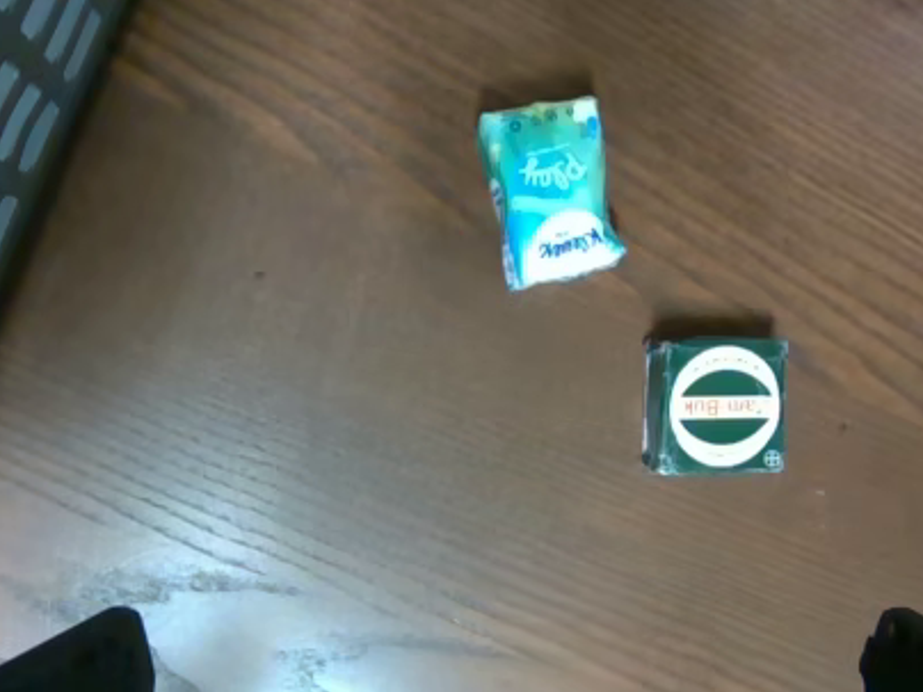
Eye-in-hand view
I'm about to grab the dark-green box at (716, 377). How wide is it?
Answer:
Looks like 6.6cm.
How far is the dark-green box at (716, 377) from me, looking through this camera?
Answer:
34.1cm or so.
